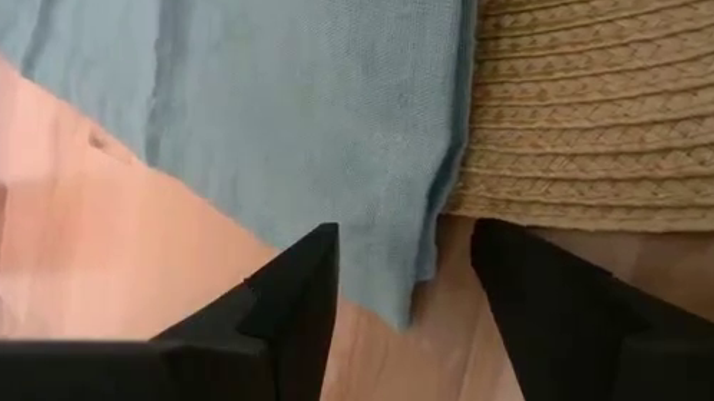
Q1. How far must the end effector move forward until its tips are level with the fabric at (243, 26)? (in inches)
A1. 2.8

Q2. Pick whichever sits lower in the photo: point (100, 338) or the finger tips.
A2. point (100, 338)

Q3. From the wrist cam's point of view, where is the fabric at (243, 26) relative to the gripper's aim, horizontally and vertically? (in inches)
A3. left by 2.1, then up by 1.8

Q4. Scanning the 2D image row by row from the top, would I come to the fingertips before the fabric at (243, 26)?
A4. no

